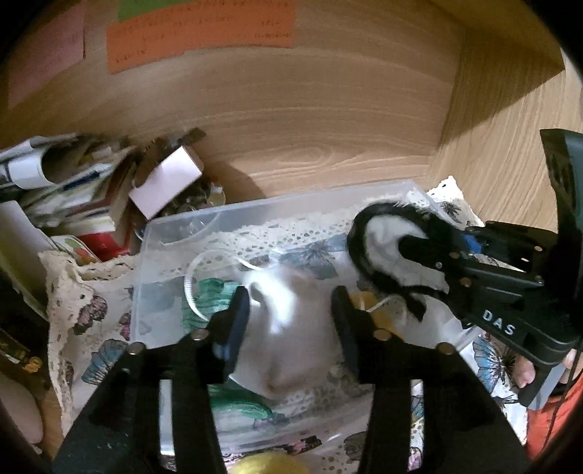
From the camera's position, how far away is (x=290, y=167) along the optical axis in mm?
307

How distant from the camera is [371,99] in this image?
265mm

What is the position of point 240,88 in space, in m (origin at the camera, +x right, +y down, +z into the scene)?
(-0.057, -0.165, 0.207)

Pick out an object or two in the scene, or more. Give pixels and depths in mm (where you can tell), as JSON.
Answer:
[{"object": "yellow soft ball", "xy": [270, 465]}, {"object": "clear plastic bin", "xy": [233, 213]}, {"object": "pink box", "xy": [168, 182], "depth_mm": 181}]

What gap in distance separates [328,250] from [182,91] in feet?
0.789

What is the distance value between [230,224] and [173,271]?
0.229ft

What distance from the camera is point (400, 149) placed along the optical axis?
346 millimetres

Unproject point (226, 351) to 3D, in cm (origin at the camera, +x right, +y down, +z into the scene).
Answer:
(-2.4, 4.4, 7.5)

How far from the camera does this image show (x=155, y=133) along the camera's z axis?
0.205 metres

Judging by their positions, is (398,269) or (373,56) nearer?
(398,269)

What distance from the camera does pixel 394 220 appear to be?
0.156 meters

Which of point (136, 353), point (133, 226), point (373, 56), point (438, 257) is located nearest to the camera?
point (136, 353)

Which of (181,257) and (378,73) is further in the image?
(378,73)

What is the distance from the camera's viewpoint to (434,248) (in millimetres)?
127

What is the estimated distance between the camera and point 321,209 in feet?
0.716

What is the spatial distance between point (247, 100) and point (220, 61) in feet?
0.194

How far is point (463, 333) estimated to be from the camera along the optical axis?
0.159m

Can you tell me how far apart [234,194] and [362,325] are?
0.853 ft
